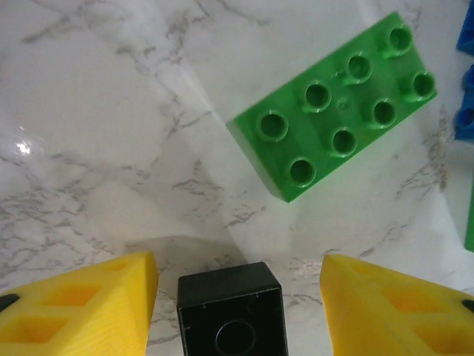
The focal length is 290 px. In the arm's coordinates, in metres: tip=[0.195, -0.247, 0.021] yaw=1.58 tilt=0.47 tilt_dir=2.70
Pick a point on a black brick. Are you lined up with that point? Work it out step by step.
Black brick: pixel (232, 315)
Going straight down, the gripper lands at: (238, 267)
Error right in the picture ~ -0.004 m
Error up in the picture ~ -0.010 m
Picture right, in the arm's axes = (cos(yaw), sin(yaw)) = (cos(1.58), sin(1.58)) = (-0.009, 1.000)
Picture up, in the arm's axes = (-sin(yaw), cos(yaw)) = (-1.000, -0.009)
Move = error right * picture right + error up * picture up = -0.004 * (-0.009, 1.000) + (-0.010) * (-1.000, -0.009) = (0.010, -0.004) m
Goal = tip + move = (0.195, -0.247) + (0.010, -0.004) = (0.205, -0.251) m
Length of the move = sqrt(0.010**2 + (-0.004)**2) = 0.011 m
Lined up (within 0.02 m)? 0.011 < 0.02, so yes
